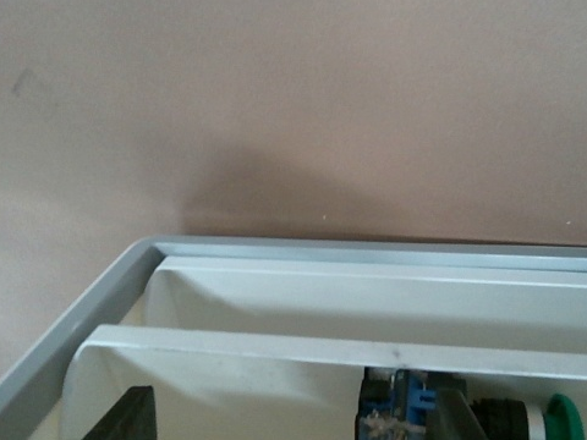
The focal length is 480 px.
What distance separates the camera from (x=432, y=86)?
21.2 centimetres

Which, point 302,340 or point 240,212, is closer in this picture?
point 302,340

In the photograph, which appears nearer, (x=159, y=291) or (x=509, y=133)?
(x=509, y=133)

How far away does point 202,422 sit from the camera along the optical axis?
20.8 centimetres

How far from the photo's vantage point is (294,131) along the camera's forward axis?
0.784 ft

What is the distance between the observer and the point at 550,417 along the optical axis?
0.515 feet

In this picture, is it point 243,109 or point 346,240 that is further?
point 346,240

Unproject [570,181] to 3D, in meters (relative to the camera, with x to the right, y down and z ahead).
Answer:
(0.131, -0.018, 0.216)

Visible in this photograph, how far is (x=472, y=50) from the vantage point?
0.202 meters

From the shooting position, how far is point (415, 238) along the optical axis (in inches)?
9.84

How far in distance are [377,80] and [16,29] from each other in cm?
18.4

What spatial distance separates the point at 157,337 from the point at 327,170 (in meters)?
0.114

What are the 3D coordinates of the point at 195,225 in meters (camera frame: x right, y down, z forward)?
(-0.057, 0.003, 0.280)

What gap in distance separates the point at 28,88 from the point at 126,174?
6.6 cm

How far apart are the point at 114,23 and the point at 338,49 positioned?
110 millimetres

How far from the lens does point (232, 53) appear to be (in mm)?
228

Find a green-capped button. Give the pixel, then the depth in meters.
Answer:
[506,427], 0.156 meters

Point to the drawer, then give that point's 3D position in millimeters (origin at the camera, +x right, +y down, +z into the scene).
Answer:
[418, 303], at (64, 43, 236)

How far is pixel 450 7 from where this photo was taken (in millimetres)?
196
